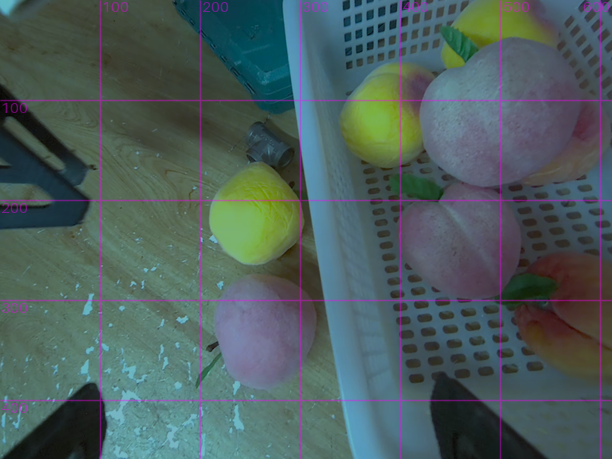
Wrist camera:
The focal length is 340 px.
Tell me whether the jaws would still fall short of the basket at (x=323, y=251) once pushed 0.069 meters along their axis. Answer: yep
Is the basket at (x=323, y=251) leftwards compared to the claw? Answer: nope
